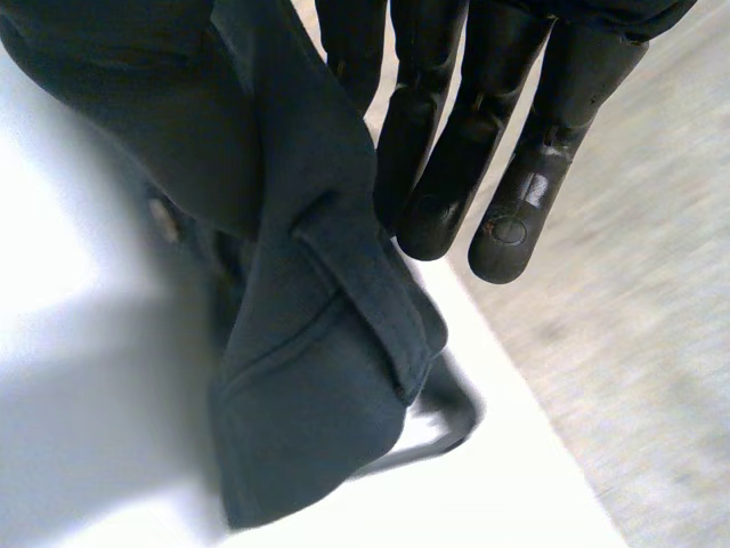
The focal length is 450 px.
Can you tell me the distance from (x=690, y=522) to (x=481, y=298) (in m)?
0.327

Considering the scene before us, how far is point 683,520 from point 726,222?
1.070ft

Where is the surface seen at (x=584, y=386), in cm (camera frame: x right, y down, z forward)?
(26.8, 13.9, 53.5)

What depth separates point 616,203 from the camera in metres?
0.524

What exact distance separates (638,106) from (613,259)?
17.9 cm

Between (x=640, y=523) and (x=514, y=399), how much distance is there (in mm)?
184

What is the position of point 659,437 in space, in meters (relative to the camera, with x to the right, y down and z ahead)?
(0.334, 0.187, 0.498)

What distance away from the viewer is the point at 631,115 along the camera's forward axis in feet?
1.701

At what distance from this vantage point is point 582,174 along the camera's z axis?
542 mm

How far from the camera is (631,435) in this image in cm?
51.1

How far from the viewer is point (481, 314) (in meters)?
0.591

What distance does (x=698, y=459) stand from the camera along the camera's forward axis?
0.481 metres

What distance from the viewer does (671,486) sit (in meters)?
0.492

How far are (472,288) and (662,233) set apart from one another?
0.225 meters

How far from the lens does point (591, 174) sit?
1.762ft

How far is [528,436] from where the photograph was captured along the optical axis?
563 mm

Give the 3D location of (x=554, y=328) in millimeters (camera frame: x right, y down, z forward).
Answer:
(239, 71, 552)

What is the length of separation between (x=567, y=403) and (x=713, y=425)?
143 mm
